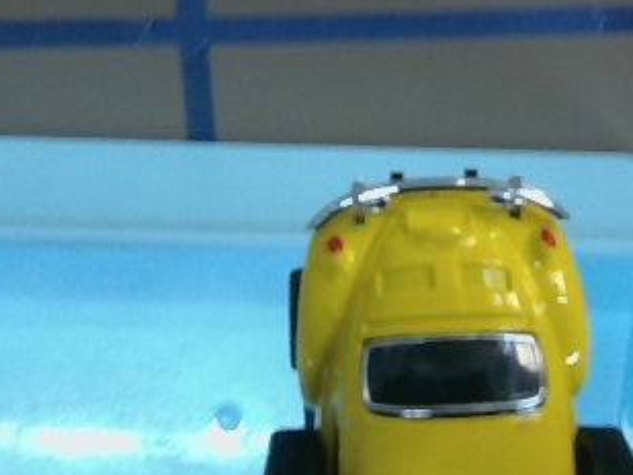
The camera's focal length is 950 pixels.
How far apart are pixel (187, 275) and pixel (402, 68) in real space, point to point (millimetres)? Format: JSON
Answer: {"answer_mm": 107}
How far into the scene is pixel (593, 82), counting from the camera (millimetres)? Format: JSON
Answer: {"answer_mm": 317}
I'd like the distance from the camera to pixel (283, 359). Use millimetres. Format: JSON
Answer: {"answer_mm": 359}
For this image, determine the depth of pixel (97, 316). Use millimetres. Format: JSON
Answer: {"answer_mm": 355}
What's the straight distance from pixel (593, 82) over to pixel (283, 359) (millimetres)? Format: JSON
Answer: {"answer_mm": 150}
What's the camera's distance to pixel (582, 119) (millimetres)? Format: JSON
Answer: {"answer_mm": 323}
Compare pixel (402, 68) with pixel (494, 218): which one is closer to the camera? Format: JSON
Answer: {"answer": "pixel (494, 218)"}
For this image, is pixel (187, 275) less than 800 millimetres away from the camera? Format: JSON
Answer: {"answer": true}
